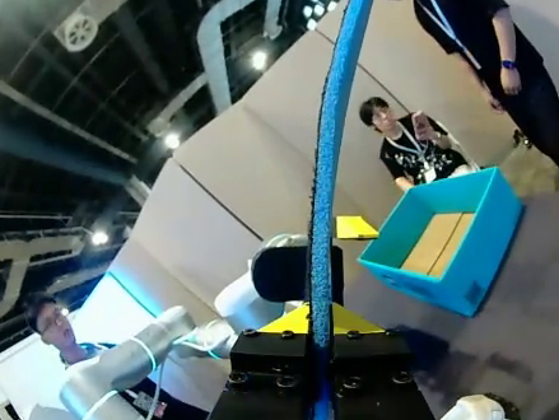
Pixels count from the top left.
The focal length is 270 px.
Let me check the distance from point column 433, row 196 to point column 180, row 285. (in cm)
Roughly 186.2 cm in a straight line.
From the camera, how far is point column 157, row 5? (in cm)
291.6 cm from the camera.
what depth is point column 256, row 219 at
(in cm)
Roughly 172.3 cm from the viewpoint.
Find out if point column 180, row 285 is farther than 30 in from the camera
Yes
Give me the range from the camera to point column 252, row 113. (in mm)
Approximately 1893 mm.
